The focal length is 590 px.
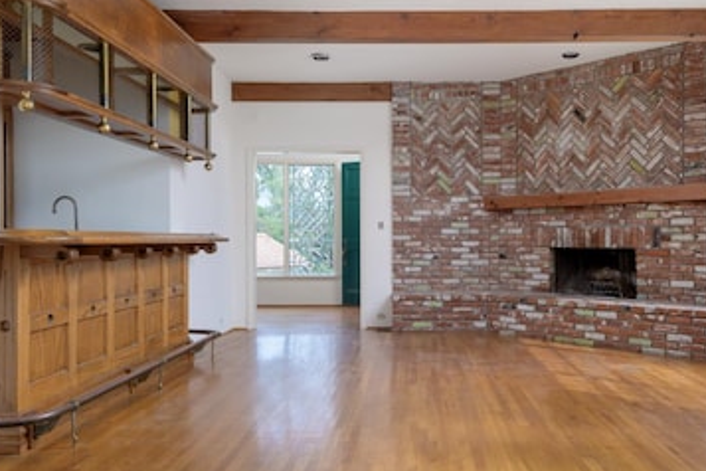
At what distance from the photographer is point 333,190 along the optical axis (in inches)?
359

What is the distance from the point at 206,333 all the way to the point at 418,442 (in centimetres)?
278

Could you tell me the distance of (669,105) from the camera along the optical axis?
5.10 m

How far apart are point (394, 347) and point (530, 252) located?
77.2 inches

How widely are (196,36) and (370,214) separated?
2.80m

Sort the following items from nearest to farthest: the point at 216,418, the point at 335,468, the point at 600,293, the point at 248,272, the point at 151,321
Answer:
the point at 335,468 → the point at 216,418 → the point at 151,321 → the point at 600,293 → the point at 248,272

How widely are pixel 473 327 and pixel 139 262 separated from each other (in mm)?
3693

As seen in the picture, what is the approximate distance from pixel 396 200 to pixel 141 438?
13.9 feet

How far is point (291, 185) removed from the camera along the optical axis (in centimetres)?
920

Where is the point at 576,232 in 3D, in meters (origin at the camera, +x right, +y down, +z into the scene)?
(2.33, -0.03, 5.86)

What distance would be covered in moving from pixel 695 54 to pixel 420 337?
3.71 m

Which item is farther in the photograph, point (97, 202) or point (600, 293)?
point (600, 293)

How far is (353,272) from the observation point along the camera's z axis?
350 inches

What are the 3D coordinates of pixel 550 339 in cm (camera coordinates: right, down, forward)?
(199, 104, 566)

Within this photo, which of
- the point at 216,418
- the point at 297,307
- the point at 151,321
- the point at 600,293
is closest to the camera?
the point at 216,418

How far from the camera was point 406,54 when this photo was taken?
5.66m

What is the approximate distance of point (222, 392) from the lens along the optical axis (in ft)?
13.2

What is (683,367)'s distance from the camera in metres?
4.34

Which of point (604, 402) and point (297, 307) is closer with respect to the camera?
point (604, 402)

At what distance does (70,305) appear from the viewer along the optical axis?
11.0ft

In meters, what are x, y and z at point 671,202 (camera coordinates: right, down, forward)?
(2.87, -0.29, 5.00)

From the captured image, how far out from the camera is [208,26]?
4.77m

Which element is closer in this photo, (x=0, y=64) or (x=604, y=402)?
(x=0, y=64)
